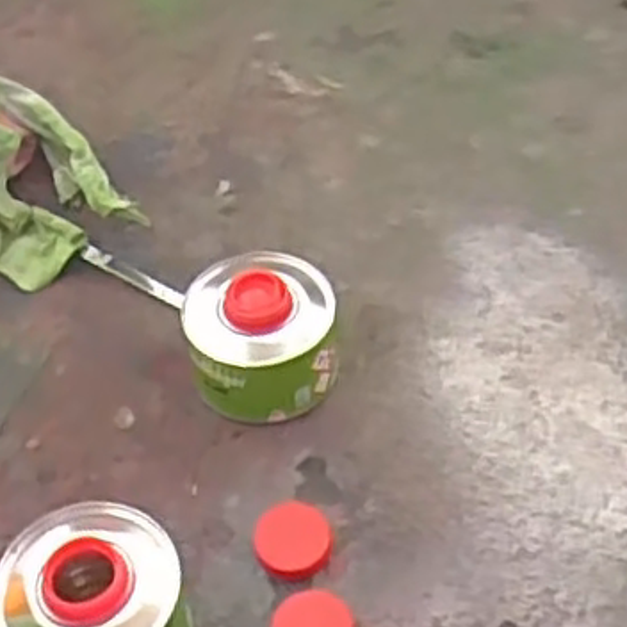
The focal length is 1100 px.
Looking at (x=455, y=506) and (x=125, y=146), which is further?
(x=125, y=146)

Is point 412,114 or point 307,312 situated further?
point 412,114

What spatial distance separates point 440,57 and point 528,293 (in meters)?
0.298

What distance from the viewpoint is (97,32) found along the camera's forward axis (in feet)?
3.545

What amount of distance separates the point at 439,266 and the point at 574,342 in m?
0.119

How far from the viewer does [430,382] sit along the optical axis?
0.759 m

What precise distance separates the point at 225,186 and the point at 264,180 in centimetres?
3.3

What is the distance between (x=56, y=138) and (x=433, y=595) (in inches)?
19.77

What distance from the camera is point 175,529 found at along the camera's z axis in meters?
0.691

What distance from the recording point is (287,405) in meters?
0.731

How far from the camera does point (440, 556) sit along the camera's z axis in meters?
0.669

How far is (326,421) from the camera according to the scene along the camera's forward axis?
74.5 centimetres

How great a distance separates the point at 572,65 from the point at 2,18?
1.929 ft

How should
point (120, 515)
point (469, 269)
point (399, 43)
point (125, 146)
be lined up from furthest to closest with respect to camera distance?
point (399, 43) > point (125, 146) > point (469, 269) > point (120, 515)

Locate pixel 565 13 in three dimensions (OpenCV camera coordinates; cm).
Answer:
(24.7, -29.4, 107.4)

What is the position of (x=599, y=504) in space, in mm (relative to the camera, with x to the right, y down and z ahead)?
(175, 117, 684)

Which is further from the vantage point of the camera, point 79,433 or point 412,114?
point 412,114

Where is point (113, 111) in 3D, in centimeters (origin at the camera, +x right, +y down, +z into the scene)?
(-18.4, -18.6, 100.5)

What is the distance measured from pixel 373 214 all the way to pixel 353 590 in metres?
0.326

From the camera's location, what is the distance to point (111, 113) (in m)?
1.005

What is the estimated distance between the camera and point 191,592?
663 mm

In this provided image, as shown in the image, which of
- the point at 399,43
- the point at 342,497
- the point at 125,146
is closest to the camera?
the point at 342,497

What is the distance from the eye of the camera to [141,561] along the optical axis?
634 millimetres
